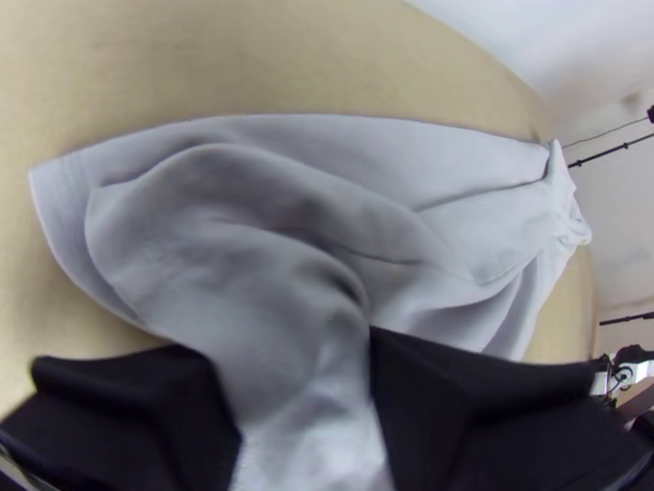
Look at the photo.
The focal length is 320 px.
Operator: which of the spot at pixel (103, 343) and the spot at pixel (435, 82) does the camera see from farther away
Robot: The spot at pixel (435, 82)
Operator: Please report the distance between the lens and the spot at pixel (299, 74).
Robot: Approximately 15.0 centimetres
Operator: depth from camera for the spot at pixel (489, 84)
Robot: Approximately 34.8 centimetres
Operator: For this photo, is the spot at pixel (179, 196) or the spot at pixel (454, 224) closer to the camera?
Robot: The spot at pixel (179, 196)
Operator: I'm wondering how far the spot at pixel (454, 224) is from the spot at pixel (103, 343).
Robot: Approximately 19.2 centimetres
